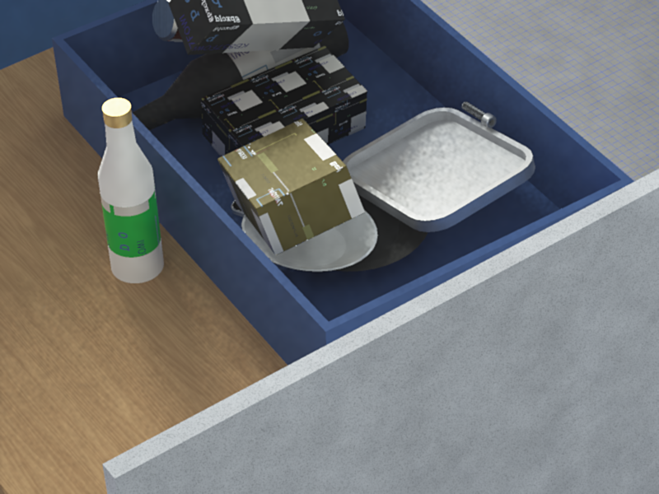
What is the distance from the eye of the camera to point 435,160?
94.92 inches

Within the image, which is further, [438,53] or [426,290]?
[438,53]

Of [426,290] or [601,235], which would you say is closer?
[601,235]

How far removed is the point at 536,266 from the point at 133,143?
1.710 feet

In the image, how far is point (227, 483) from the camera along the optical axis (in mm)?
1846

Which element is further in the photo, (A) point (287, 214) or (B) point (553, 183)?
(B) point (553, 183)

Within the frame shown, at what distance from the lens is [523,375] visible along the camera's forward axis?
203.4 centimetres

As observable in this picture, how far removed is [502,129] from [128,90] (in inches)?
18.78

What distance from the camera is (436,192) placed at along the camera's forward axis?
2.358m

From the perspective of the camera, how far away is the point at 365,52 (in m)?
2.649

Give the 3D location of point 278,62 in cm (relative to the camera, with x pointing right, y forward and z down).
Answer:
(-6.1, 254.3, -22.3)

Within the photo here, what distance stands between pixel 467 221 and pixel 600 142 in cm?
132.4

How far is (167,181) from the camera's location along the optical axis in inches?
92.57

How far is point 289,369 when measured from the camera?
1833 millimetres

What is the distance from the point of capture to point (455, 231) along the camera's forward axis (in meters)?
2.399

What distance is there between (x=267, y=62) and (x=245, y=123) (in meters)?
0.116

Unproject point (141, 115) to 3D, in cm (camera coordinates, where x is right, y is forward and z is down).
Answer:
(-22.4, 250.1, -15.7)
